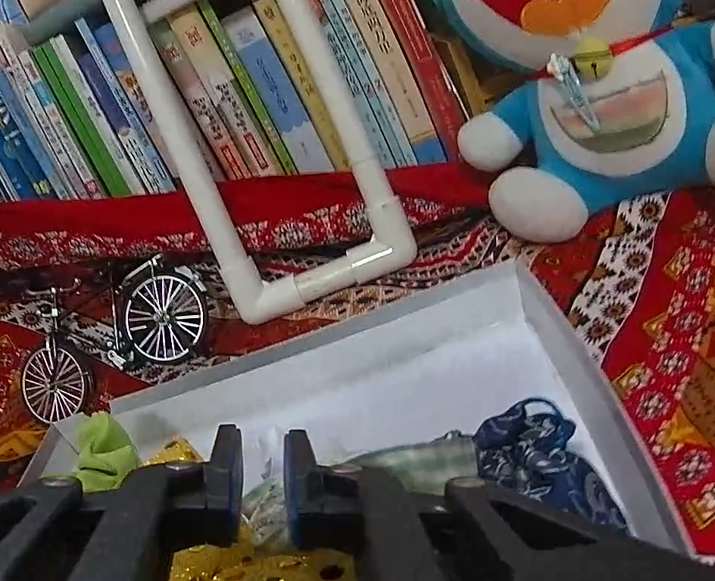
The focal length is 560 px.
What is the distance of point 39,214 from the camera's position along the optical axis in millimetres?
377

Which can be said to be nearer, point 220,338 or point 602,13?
point 602,13

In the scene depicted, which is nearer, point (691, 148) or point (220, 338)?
point (691, 148)

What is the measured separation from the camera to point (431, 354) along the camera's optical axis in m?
0.294

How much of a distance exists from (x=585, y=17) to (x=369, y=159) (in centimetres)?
16.9

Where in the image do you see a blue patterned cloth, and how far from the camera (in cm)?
[530,443], 18.9 cm

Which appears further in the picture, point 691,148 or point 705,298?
point 691,148

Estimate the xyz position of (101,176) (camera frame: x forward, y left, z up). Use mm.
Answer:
(412, 201, 93)

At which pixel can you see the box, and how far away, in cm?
[568, 337], 22.2 cm

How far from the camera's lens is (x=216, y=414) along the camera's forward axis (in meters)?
0.310

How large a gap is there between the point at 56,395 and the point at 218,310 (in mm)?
148

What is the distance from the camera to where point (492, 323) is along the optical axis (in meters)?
0.292

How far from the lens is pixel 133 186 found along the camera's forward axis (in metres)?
0.416

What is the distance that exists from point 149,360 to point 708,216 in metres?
0.389

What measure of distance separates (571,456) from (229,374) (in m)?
0.193

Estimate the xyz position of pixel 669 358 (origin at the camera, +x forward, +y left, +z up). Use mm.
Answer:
(231, -145, -29)

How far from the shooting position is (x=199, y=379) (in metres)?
0.307

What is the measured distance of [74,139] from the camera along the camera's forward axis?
38.2cm

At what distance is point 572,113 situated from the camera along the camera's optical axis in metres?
0.312
